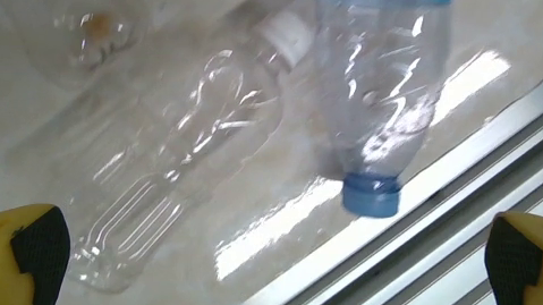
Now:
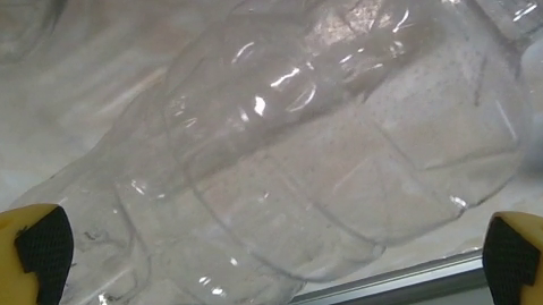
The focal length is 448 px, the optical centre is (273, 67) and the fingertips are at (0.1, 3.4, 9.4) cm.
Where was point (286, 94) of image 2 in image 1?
[186, 134]
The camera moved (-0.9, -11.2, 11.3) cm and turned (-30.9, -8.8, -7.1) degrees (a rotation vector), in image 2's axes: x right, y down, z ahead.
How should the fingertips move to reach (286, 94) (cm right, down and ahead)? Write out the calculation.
In image 1: (186, 134)
Lens distortion: small
With the camera's turn undone = (186, 134) rotated by (30.9, 8.8, 7.1) degrees = (262, -124)
Disparity in y = -124 − 94 = -218 px
Pixels from centre = -124 − 67 = -191 px
Depth = (focal length × move down − pixels from centre × move ahead) ÷ disparity = (448 × (-11.2) − (-191) × 11.3) ÷ (-218) = (-5017.6 − (-2158.3)) ÷ (-218) = -2859.3 ÷ (-218) = 13.1 cm
Right of the camera = (x − centre x) × depth ÷ focal length = (286 − 273) × 13.1 ÷ 448 = 0.4 cm
Down from the camera = (y − centre y) × depth ÷ focal length = (94 − 67) × 13.1 ÷ 448 = 0.8 cm
Offset = (right, down, depth) − fingertips = (0.4, 0.8, 13.1) − (0.1, 3.4, 9.4) = (0.3, -2.6, 3.7) cm
Is that point where the fingertips would close? no
